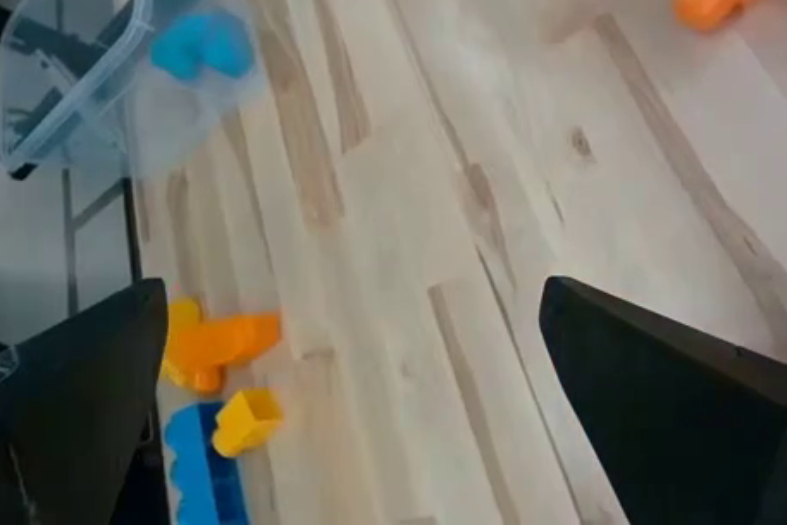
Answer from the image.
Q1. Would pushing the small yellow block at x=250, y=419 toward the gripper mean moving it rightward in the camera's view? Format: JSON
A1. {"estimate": "yes"}

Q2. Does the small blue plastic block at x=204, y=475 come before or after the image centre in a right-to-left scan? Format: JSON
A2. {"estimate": "after"}

